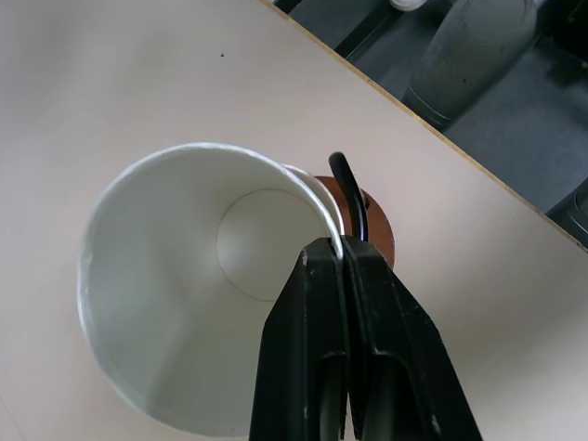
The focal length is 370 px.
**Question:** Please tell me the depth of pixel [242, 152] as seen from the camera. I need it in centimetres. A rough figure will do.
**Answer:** 9 centimetres

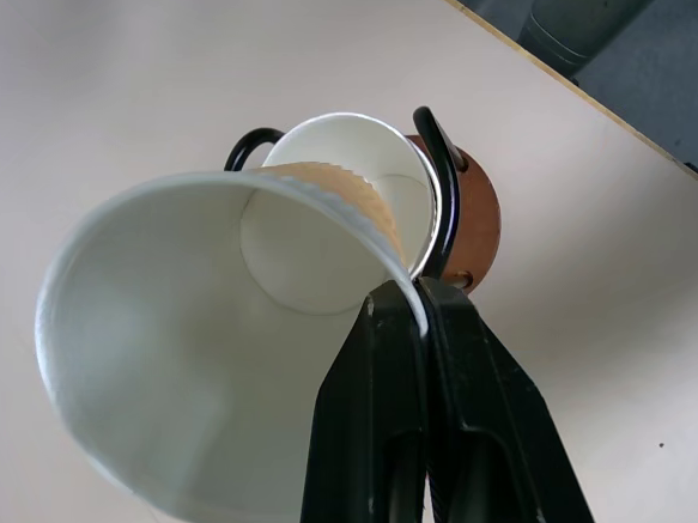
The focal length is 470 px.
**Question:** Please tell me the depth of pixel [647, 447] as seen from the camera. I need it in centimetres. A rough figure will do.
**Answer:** 25 centimetres

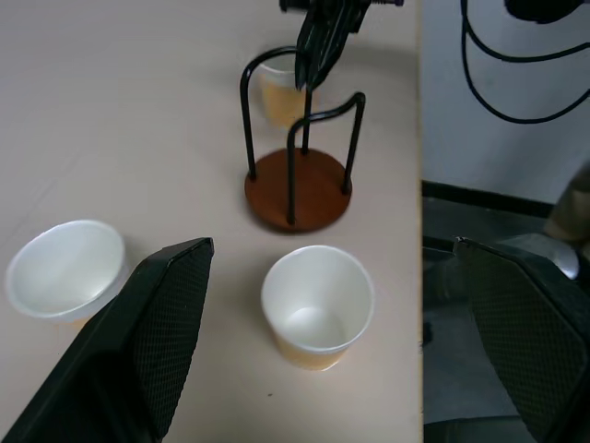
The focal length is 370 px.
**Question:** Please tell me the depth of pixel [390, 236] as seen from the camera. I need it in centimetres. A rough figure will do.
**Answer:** 36 centimetres

